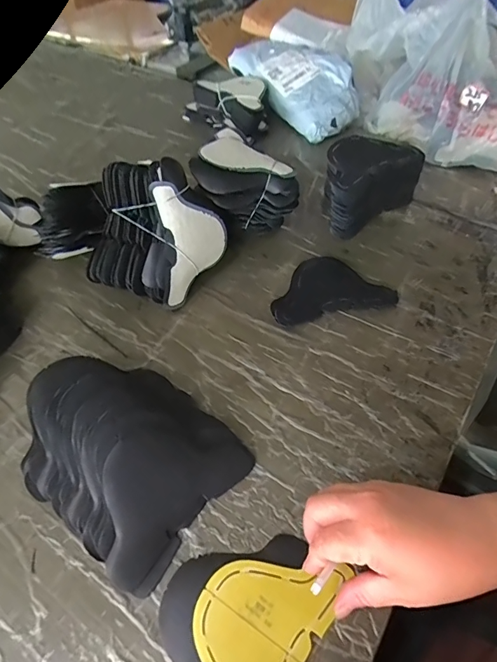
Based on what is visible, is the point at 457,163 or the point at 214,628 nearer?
the point at 214,628

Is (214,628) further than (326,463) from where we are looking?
No

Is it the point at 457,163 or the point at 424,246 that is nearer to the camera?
the point at 424,246

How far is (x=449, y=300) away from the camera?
0.477 m

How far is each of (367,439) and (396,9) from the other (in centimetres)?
59.6

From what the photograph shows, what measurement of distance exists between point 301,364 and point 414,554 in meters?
0.210

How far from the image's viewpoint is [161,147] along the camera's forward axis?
0.692 meters

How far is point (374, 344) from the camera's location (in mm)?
443

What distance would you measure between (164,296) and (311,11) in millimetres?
733

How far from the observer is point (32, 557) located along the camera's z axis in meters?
0.336

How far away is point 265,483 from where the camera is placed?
1.188 ft

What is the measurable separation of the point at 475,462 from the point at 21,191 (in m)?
0.722

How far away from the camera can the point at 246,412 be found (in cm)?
40.5

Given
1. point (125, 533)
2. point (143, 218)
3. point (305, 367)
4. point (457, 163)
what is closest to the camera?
point (125, 533)

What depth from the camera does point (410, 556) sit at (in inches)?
10.24

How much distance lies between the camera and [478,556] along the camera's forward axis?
259 mm

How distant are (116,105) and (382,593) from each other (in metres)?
0.829

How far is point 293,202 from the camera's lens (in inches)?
20.26

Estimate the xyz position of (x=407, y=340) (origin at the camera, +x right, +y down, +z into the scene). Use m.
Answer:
(0.169, 0.010, 0.445)

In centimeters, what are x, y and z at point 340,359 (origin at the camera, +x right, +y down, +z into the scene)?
(9.7, 3.0, 43.6)

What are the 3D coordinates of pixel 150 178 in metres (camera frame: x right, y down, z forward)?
(-0.106, -0.164, 0.451)

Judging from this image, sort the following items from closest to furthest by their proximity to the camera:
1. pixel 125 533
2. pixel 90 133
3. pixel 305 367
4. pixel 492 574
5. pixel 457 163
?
pixel 492 574
pixel 125 533
pixel 305 367
pixel 457 163
pixel 90 133

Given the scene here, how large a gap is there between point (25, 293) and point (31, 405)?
0.641 feet
